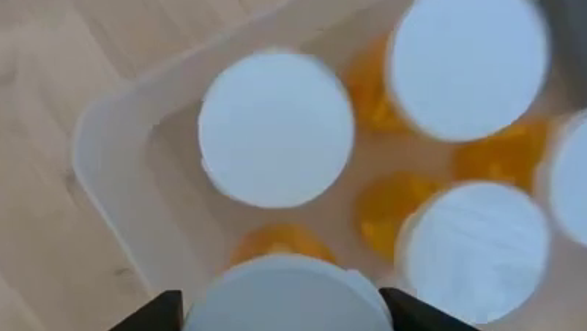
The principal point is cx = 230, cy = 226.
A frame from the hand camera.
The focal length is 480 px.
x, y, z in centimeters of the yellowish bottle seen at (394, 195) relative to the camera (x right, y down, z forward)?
6.8, -1.3, 19.7

